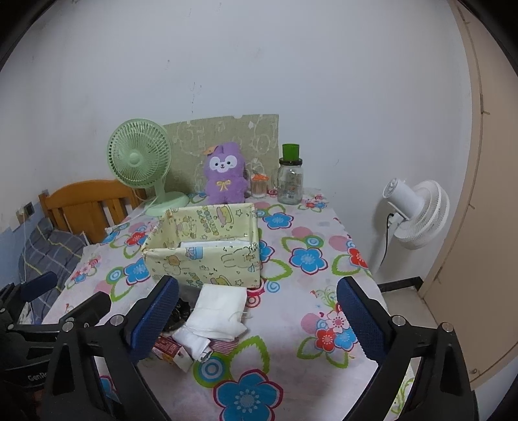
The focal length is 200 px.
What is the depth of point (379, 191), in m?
0.739
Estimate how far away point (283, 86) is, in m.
0.563
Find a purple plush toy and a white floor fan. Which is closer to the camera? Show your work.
Purple plush toy: pixel (225, 176), depth ~ 60.9 cm
White floor fan: pixel (417, 213), depth ~ 55.4 cm
Comparison: 55.4 < 60.9
Closer: white floor fan
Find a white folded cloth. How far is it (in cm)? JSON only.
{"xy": [219, 312], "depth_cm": 24.3}
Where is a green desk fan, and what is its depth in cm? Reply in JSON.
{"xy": [141, 162], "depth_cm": 47.4}
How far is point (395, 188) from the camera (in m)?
0.565
